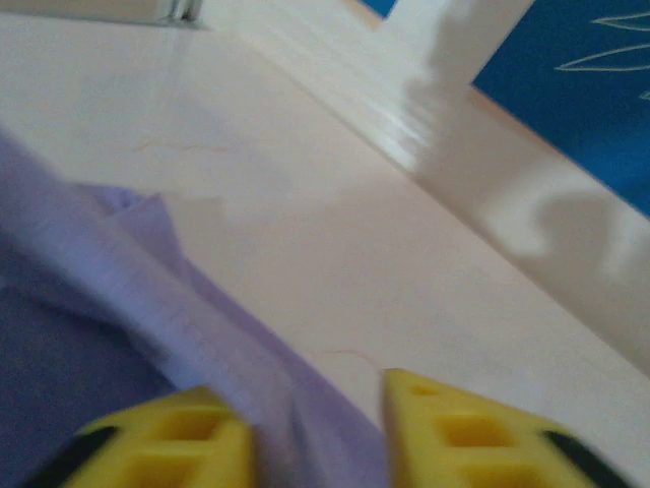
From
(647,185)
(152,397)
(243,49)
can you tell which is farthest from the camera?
(243,49)

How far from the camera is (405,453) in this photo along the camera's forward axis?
69 mm

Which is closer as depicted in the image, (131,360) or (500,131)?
(131,360)

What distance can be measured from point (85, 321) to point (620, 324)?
543 millimetres

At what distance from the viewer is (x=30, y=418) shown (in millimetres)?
157

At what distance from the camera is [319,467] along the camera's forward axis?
0.198 meters

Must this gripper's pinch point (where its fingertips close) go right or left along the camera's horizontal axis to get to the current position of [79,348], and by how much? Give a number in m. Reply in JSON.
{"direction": "left", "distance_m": 0.114}

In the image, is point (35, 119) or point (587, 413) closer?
point (35, 119)

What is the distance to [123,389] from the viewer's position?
17.9 cm

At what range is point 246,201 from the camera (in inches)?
12.56

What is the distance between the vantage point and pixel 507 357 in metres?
0.348

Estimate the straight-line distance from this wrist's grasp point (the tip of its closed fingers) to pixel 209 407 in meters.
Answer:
0.031

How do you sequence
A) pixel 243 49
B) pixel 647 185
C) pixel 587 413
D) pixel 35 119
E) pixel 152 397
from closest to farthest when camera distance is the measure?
1. pixel 152 397
2. pixel 35 119
3. pixel 587 413
4. pixel 647 185
5. pixel 243 49

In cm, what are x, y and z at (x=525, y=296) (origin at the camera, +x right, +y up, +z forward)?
(22.5, -5.8, 44.1)

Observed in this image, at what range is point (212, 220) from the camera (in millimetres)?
288

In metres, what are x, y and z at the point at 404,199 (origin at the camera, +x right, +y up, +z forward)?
(0.094, 0.051, 0.459)

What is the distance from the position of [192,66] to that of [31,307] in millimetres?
331

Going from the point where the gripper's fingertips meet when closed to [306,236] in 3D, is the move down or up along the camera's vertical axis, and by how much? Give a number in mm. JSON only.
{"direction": "up", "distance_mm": 40}

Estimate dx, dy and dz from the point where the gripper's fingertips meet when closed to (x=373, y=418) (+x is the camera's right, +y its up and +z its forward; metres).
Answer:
(0.029, -0.071, 0.145)

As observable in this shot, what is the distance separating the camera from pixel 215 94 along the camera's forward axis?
1.358ft

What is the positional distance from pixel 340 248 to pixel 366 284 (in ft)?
0.125

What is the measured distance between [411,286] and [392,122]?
242 millimetres

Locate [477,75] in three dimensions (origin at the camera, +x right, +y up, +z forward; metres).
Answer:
(0.171, 0.186, 0.438)

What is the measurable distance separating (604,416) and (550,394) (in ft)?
0.220

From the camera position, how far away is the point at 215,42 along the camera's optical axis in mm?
506

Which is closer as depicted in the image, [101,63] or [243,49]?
[101,63]

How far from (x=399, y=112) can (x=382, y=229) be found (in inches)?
7.23
